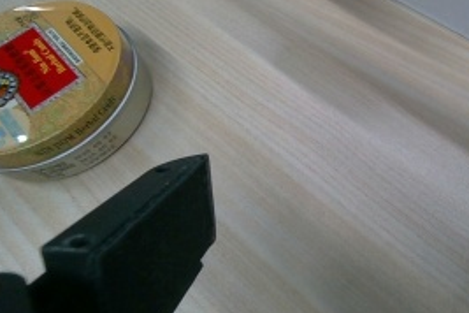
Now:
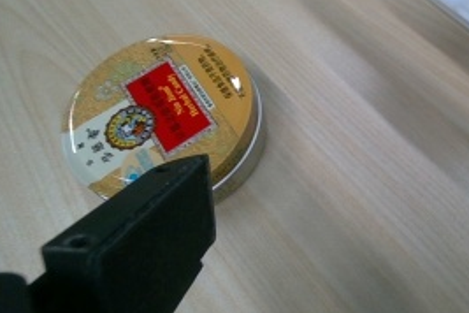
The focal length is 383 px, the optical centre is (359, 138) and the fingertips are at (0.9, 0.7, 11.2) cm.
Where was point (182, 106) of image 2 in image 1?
[48, 66]
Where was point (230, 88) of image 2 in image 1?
[99, 43]
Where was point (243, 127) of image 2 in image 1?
[111, 75]
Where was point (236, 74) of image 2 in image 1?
[105, 30]
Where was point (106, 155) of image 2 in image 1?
out of view
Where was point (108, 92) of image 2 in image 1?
out of view
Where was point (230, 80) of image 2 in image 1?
[99, 35]
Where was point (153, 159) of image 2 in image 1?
[16, 117]
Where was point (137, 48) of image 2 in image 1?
[1, 18]
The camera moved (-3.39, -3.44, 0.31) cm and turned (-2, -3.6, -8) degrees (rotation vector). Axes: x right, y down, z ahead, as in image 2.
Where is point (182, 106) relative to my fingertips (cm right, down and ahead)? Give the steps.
In image 1: (48, 66)
Lens distortion: small
Corrected for the turn = (48, 66) rotated by (2, 3.6, 8) degrees = (97, 16)
Shift in y = 16 - 106 = -90 px
Pixels from centre = 16 - 138 = -122 px
Depth = (focal length * move down - pixels from centre * move ahead) / shift = (383 * (-3.44) - (-122) * 0.31) / (-90) = (-1317.52 - (-37.82)) / (-90) = -1279.7 / (-90) = 14.2 cm
Right of the camera = (x - centre x) * depth / focal length = (182 - 359) * 14.2 / 383 = -6.6 cm
Down from the camera = (y - centre y) * depth / focal length = (106 - 138) * 14.2 / 383 = -1.2 cm
Offset = (right, down, depth) - fingertips = (-6.6, -1.2, 14.2) - (0.9, 0.7, 11.2) = (-7.5, -1.9, 3.0) cm
Would closing now pinch that exact spot? no
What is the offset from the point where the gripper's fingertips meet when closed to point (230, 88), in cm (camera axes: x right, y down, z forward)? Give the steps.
In image 1: (99, 43)
Lens distortion: small
Corrected for the turn = (99, 43) rotated by (2, 3.6, 8) degrees = (146, 0)
Shift in y = 0 - 88 = -88 px
Pixels from centre = 0 - 138 = -138 px
Depth = (focal length * move down - pixels from centre * move ahead) / shift = (383 * (-3.44) - (-138) * 0.31) / (-88) = (-1317.52 - (-42.78)) / (-88) = -1274.74 / (-88) = 14.5 cm
Right of the camera = (x - centre x) * depth / focal length = (230 - 359) * 14.5 / 383 = -4.9 cm
Down from the camera = (y - centre y) * depth / focal length = (88 - 138) * 14.5 / 383 = -1.9 cm
Offset = (right, down, depth) - fingertips = (-4.9, -1.9, 14.5) - (0.9, 0.7, 11.2) = (-5.8, -2.6, 3.3) cm
Would closing now pinch that exact spot? no
